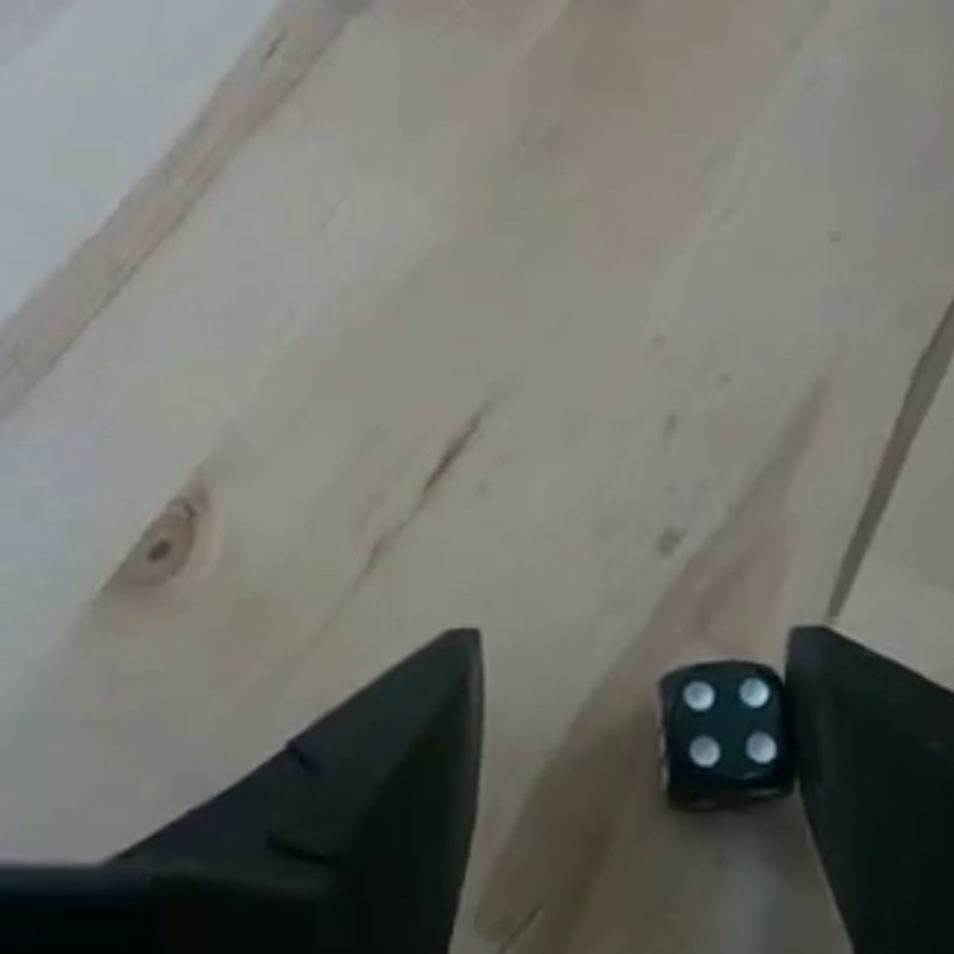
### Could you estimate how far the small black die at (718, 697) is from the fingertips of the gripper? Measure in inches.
approximately 0.4 inches

